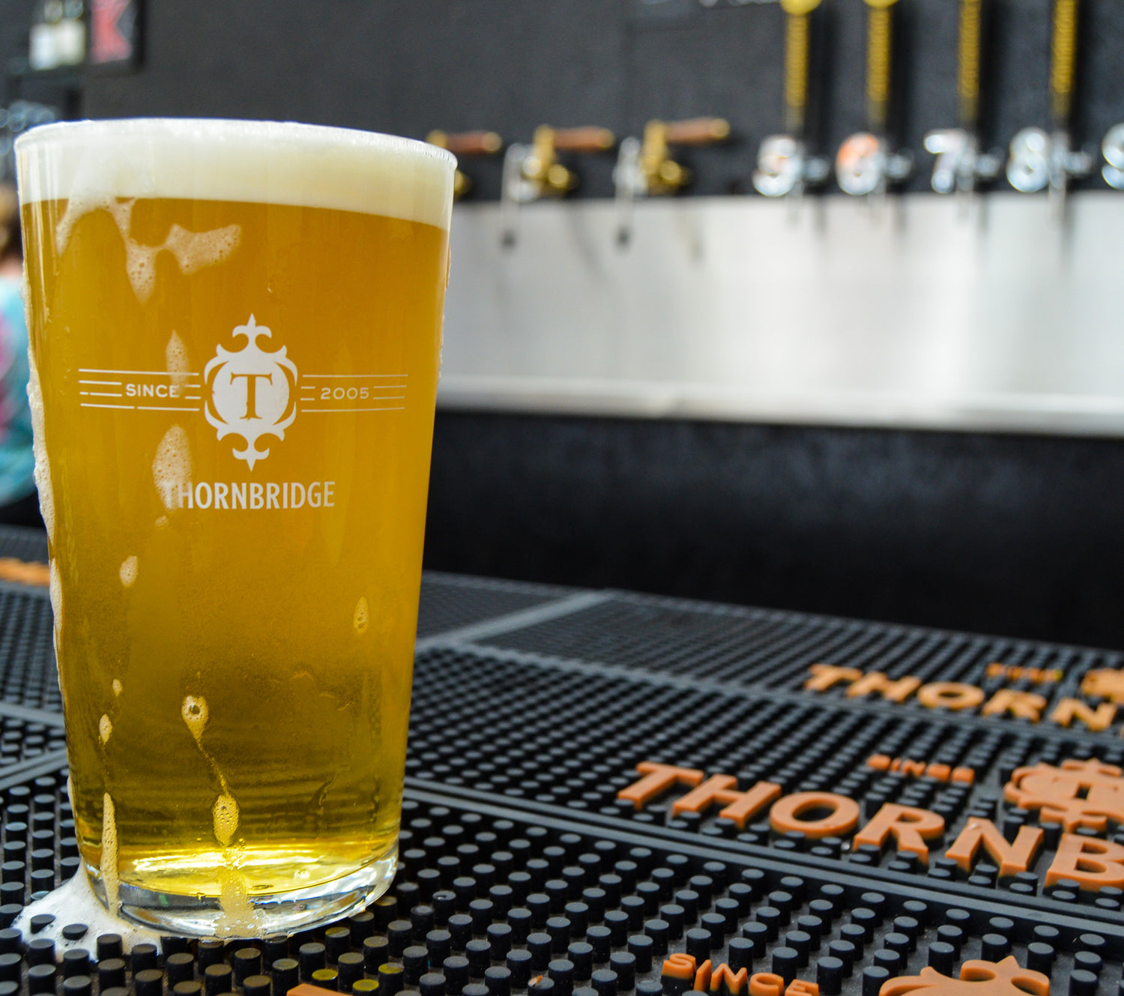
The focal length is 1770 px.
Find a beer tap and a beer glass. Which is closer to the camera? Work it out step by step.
Beer tap: pixel (658, 163), depth: about 159.1 cm
Beer glass: pixel (235, 501), depth: about 32.4 cm
Compare the depths: 32.4 < 159.1
Closer: beer glass
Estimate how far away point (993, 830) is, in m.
0.407
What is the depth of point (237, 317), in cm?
31.9
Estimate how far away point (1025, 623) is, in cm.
150.8
